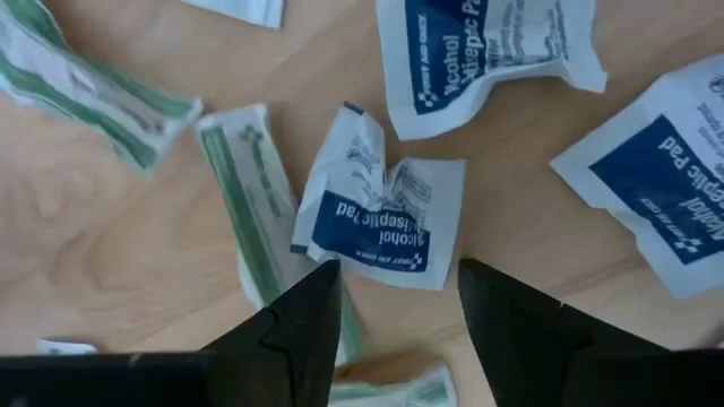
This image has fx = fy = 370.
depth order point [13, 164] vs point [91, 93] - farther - point [13, 164]
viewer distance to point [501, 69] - 84 millimetres
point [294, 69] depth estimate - 93 millimetres
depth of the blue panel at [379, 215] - 103 millimetres
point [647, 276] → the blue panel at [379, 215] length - 75 millimetres
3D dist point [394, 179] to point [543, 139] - 38 millimetres
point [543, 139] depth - 90 millimetres
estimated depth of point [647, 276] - 99 millimetres
